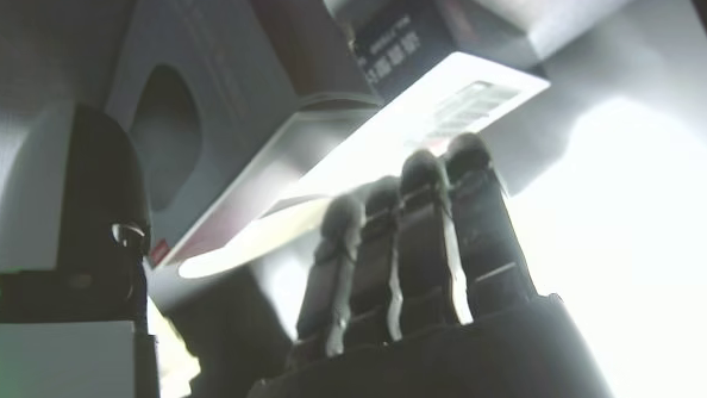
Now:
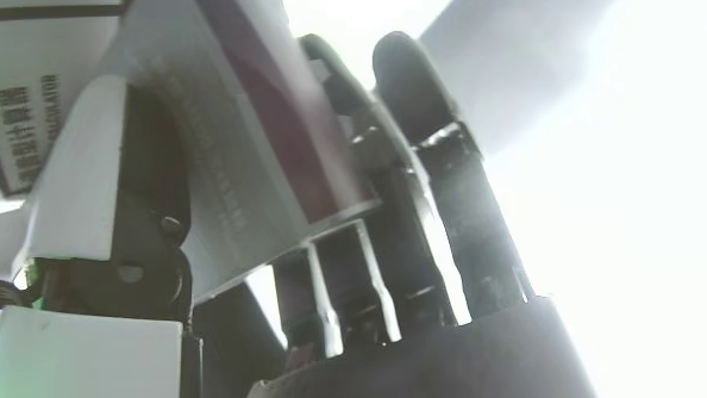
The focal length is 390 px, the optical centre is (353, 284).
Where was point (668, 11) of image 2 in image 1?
[616, 124]
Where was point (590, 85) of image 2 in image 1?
[566, 161]
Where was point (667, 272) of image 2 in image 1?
[609, 286]
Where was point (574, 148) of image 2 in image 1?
[553, 200]
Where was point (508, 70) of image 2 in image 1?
[513, 146]
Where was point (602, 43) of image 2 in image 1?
[576, 137]
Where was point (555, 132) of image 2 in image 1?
[541, 189]
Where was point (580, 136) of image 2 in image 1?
[557, 193]
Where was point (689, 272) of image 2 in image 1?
[623, 286]
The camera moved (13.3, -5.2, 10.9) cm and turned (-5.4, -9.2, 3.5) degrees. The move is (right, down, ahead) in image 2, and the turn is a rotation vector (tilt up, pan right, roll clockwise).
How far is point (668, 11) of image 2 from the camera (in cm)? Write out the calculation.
Match in image 1: (616, 124)
Lens distortion: too large to triangulate
Depth ≈ 24.9 cm
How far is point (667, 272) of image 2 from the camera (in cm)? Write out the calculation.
Match in image 1: (609, 286)
Lens distortion: small
With the camera's turn undone = (609, 286) rotated by (5.4, 9.2, -3.5) degrees = (711, 227)
Shift in y = 227 - 272 = -45 px
Pixels from centre = 227 - 284 = -57 px
Depth = (focal length * move down - pixels from centre * move ahead) / shift = (390 * (-5.2) - (-57) * 10.9) / (-45) = (-2028 - (-621.3)) / (-45) = -1406.7 / (-45) = 31.3 cm
